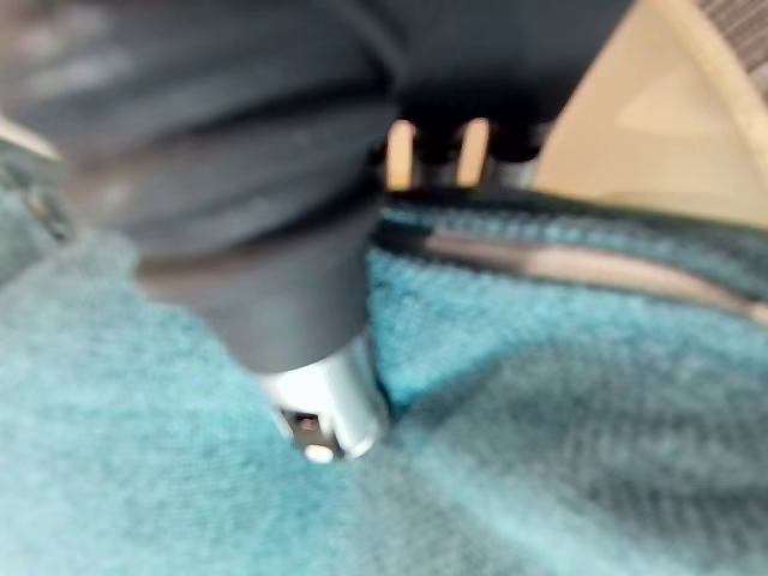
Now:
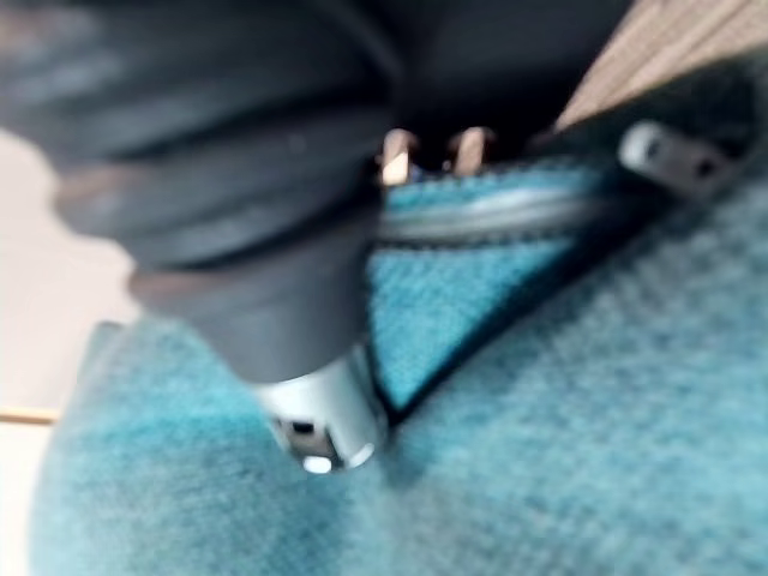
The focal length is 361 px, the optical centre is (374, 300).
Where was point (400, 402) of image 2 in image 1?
on the gripper
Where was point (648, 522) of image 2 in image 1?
out of view
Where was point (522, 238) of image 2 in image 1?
moved
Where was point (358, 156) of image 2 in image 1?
on the gripper
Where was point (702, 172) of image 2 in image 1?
out of view
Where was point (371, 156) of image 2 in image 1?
on the gripper
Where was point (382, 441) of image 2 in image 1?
on the gripper
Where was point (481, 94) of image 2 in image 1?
on the gripper
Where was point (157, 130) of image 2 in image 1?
moved
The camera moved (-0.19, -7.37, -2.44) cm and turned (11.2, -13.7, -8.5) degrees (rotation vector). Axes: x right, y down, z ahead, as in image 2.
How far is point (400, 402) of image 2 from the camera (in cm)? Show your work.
Match in image 1: it moves with the camera, so can't triangulate
Depth ~ 6.7 cm
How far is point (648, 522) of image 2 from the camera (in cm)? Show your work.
Match in image 1: out of view, so can't triangulate
Depth ~ 3.9 cm
